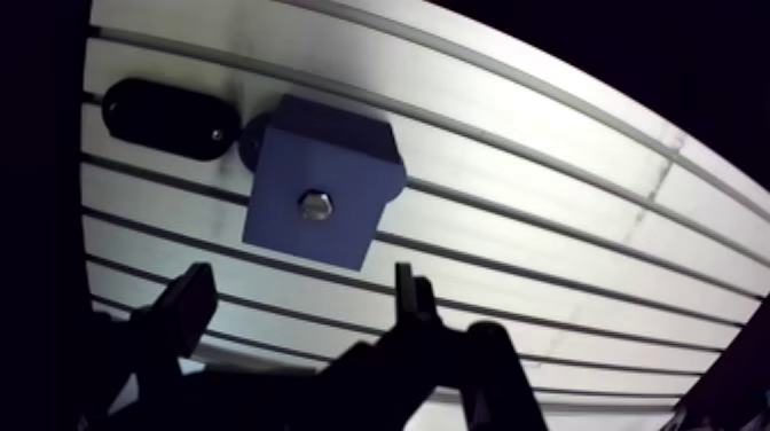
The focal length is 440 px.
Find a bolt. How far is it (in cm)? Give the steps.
Position in the image: (316, 206)
Opposite edges: (299, 205), (331, 205)
Size in the image = 331 - 299 = 32 px
Actual size ~ 1.8 cm
Distance = focal length * actual size / size in the image = 440 * 1.8 / 32 = 24.8 cm
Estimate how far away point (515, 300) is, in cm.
38.4
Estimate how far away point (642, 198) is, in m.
0.34
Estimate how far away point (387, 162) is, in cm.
23.2
